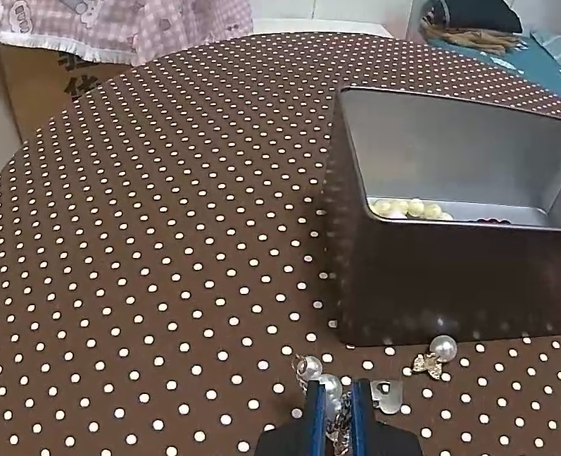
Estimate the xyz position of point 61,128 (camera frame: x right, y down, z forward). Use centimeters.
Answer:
(-17.2, -8.1, 30.5)

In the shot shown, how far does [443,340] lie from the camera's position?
0.542ft

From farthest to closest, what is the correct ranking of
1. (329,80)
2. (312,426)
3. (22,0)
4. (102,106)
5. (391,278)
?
(22,0) → (329,80) → (102,106) → (391,278) → (312,426)

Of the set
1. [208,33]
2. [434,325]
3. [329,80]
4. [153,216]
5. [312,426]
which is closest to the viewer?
[312,426]

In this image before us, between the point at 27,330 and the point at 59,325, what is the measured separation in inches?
0.68

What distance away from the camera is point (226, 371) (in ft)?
0.540

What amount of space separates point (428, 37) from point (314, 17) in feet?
1.465

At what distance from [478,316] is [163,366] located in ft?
0.426

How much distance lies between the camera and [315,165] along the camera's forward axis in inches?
10.48

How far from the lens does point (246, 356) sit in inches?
6.69

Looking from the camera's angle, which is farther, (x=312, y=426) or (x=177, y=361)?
(x=177, y=361)

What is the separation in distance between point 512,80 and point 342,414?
435 millimetres

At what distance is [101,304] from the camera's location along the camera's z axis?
18.7cm

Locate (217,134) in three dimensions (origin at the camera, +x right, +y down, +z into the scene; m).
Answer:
(-0.043, -0.063, 0.291)

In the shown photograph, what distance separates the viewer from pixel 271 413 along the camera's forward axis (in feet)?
0.498

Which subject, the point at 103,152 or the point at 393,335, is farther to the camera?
the point at 103,152

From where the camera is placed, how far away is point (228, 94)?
337mm

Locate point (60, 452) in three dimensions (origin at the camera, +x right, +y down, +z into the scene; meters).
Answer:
(-0.087, 0.081, 0.134)

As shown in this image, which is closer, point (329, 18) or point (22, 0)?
point (22, 0)

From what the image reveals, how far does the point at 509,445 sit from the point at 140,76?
0.387 meters

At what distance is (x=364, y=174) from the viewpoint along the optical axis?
0.229 metres

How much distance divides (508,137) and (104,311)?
22.1 centimetres

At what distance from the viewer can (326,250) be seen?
0.214m
